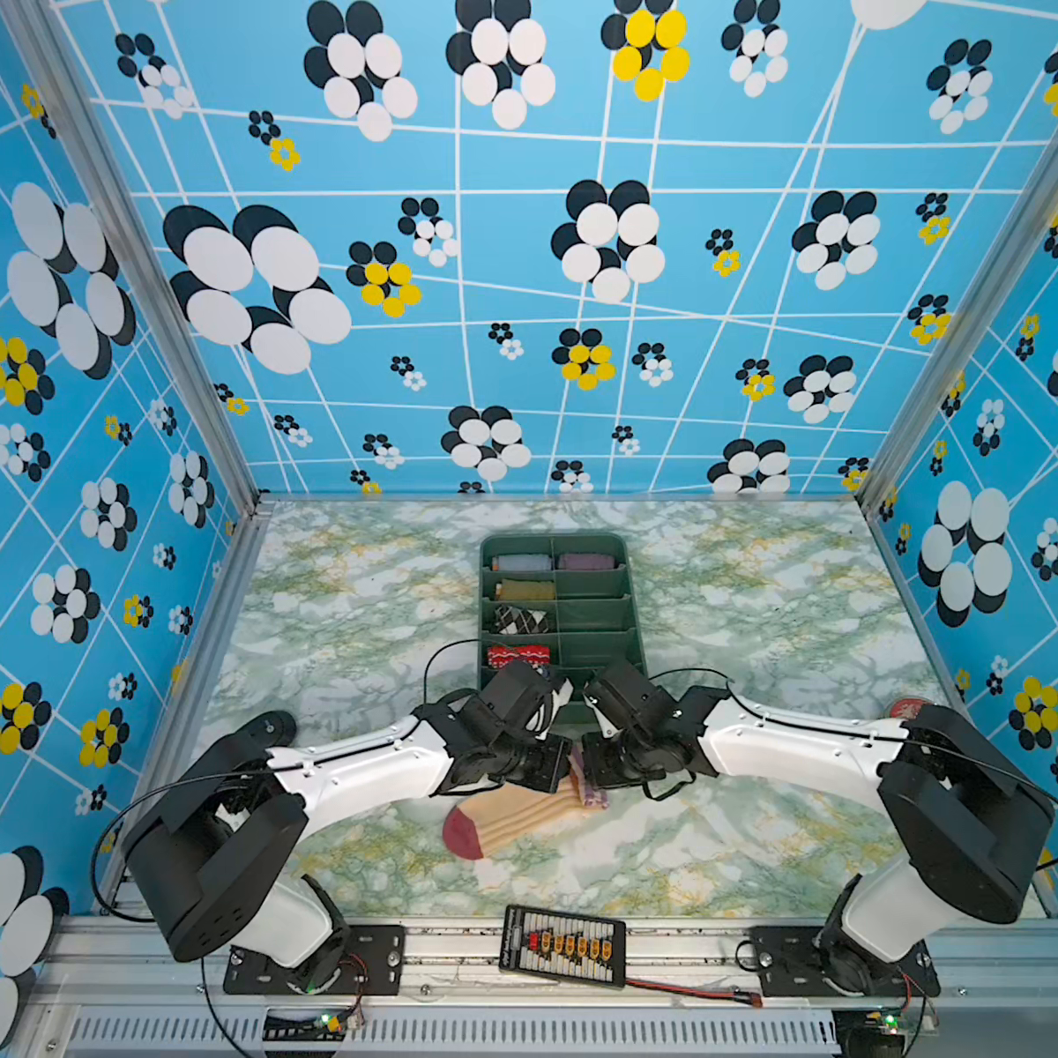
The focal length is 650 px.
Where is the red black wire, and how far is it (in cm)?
(754, 1000), 72.1 cm
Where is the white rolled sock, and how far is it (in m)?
(515, 562), 1.053 m
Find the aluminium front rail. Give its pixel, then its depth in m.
(680, 991), 0.727 m
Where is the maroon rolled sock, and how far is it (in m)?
(569, 562), 1.054 m
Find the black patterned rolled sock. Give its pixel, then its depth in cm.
(514, 621), 97.7 cm
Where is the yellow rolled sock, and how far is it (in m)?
(511, 590), 1.010 m
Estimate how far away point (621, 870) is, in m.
0.82
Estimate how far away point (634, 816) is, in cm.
86.1
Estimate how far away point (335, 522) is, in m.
1.19
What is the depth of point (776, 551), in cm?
114.4
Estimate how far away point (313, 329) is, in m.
1.00
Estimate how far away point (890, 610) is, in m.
1.06
